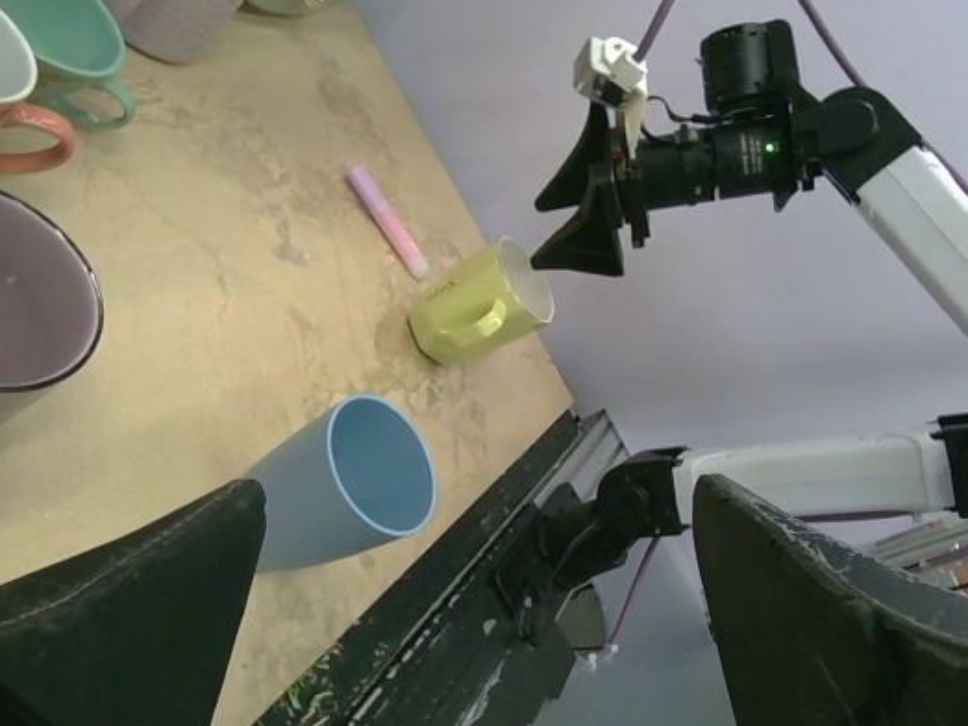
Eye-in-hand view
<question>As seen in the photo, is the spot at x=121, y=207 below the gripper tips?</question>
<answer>no</answer>
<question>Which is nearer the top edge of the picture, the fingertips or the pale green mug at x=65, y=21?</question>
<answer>the pale green mug at x=65, y=21</answer>
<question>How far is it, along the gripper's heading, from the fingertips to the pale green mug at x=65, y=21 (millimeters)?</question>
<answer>345</answer>
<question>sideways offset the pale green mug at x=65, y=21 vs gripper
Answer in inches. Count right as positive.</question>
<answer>-9.8</answer>
